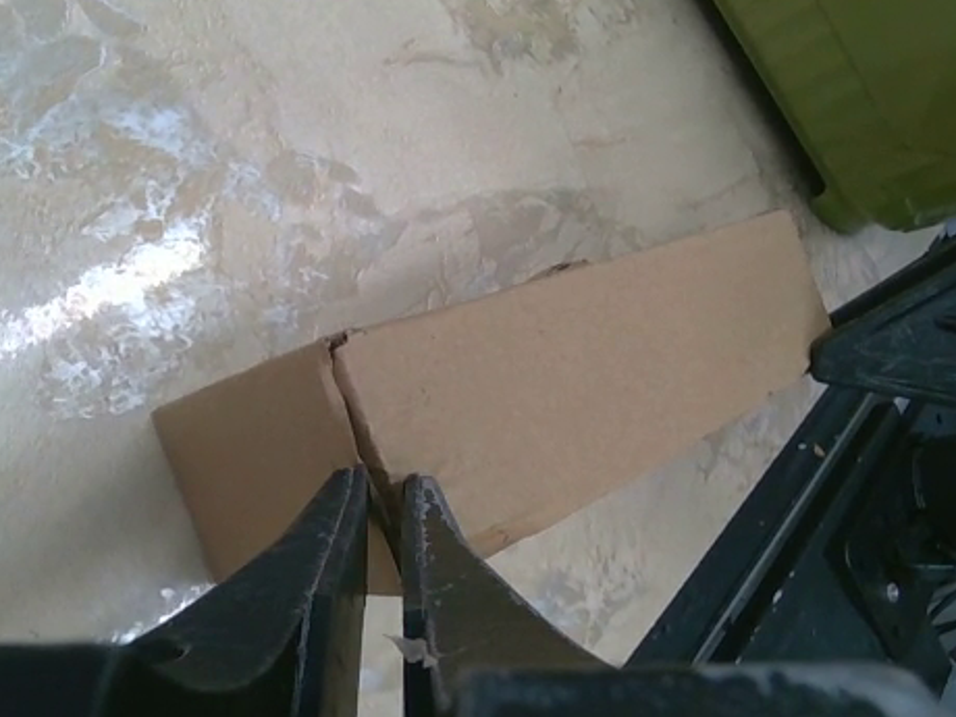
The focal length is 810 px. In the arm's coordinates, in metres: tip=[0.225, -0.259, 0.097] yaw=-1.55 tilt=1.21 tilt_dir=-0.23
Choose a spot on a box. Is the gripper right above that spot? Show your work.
Box: at (537, 393)
Going straight down, the gripper lands at: (256, 517)
Error right in the picture ≈ 0.038 m
Error up in the picture ≈ 0.024 m
Picture right, in the arm's axes = (cos(yaw), sin(yaw)) = (cos(-1.55), sin(-1.55)) = (0.021, -1.000)
Picture up, in the arm's axes = (-sin(yaw), cos(yaw)) = (1.000, 0.021)
Move = error right × picture right + error up × picture up = 0.038 × (0.021, -1.000) + 0.024 × (1.000, 0.021) = (0.025, -0.037) m
Target = tip + move = (0.225, -0.259) + (0.025, -0.037) = (0.250, -0.296) m
Distance to move = √(0.025² + (-0.037)²) = 0.045 m
Lined up (within 0.02 m)? 0.045 ≥ 0.02, so no
